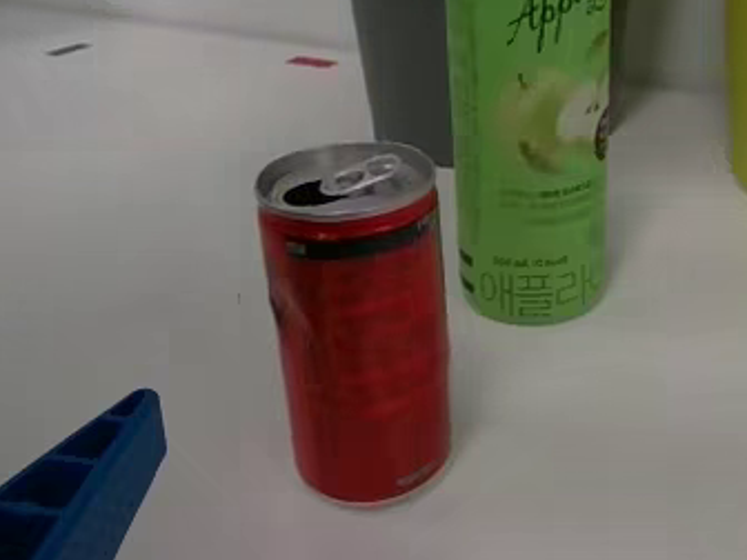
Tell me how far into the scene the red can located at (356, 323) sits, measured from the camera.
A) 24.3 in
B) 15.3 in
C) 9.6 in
C
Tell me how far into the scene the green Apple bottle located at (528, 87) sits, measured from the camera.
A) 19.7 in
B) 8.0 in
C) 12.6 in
C
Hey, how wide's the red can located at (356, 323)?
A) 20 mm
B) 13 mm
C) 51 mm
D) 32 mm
C
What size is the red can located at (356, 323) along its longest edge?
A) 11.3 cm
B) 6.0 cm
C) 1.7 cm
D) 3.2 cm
A
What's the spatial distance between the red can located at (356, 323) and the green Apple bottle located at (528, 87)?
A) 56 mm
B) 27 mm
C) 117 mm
C
